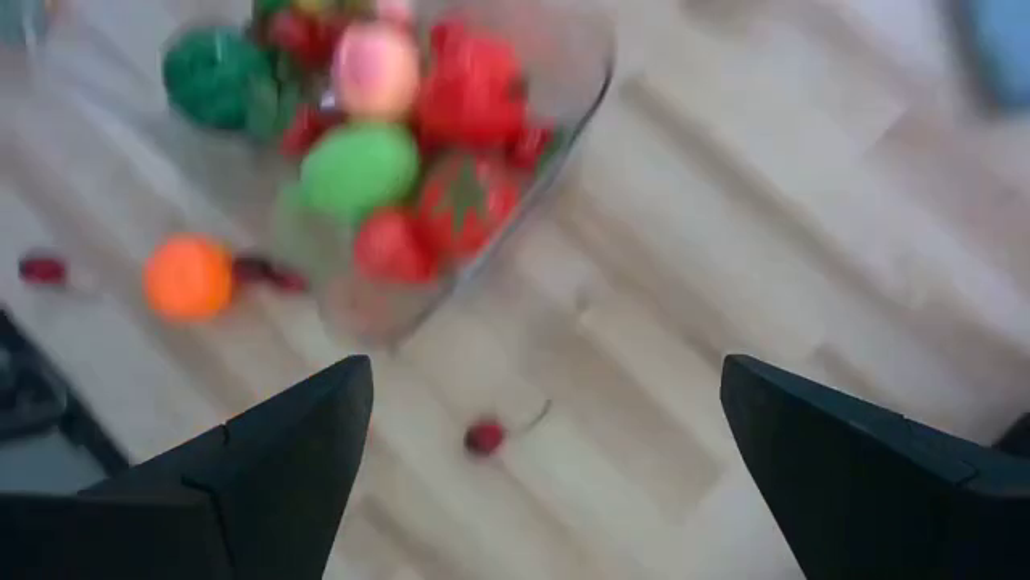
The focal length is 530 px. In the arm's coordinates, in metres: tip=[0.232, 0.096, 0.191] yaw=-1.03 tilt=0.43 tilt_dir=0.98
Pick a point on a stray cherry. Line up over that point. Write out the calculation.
Stray cherry: pixel (483, 437)
Spot straight below the gripper: (596, 331)
Offset right in the image ≈ -0.063 m
Offset up in the image ≈ -0.060 m
Image right, in the arm's axes = (cos(yaw), sin(yaw)) = (cos(-1.03), sin(-1.03)) = (0.515, -0.857)
Image up, in the arm's axes = (-sin(yaw), cos(yaw)) = (0.857, 0.515)
Move = offset right * image right + offset up * image up = -0.063 * (0.515, -0.857) + (-0.060) * (0.857, 0.515) = (-0.084, 0.023) m
Goal = tip + move = (0.232, 0.096) + (-0.084, 0.023) = (0.148, 0.119) m
Distance to move = sqrt((-0.084)^2 + 0.023^2) = 0.087 m
Lined up before the move (within 0.02 m)? 0.087 >= 0.02, so no
